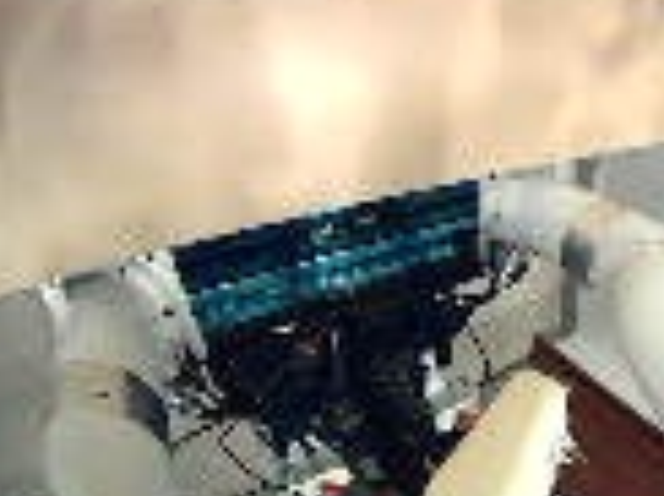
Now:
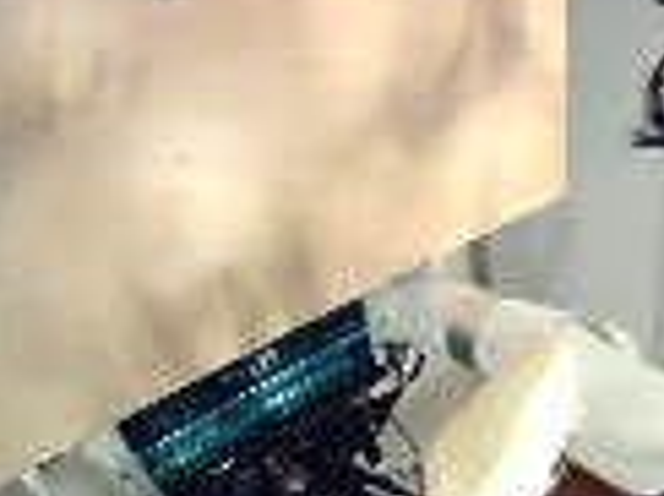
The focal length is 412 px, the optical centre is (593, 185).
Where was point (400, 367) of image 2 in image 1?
[499, 269]
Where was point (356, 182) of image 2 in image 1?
[503, 56]
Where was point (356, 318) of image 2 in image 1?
[468, 204]
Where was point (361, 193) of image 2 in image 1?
[506, 70]
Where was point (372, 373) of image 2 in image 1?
[465, 269]
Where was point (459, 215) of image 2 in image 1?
[595, 125]
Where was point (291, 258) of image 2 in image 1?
[418, 117]
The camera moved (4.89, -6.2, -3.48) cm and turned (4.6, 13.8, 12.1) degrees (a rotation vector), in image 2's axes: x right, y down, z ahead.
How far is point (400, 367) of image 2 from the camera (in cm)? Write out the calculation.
Match in image 1: (499, 269)
Lens distortion: too large to triangulate
Depth ≈ 49.7 cm
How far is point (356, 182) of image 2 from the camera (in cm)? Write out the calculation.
Match in image 1: (503, 56)
Lens distortion: too large to triangulate
Depth ≈ 39.6 cm
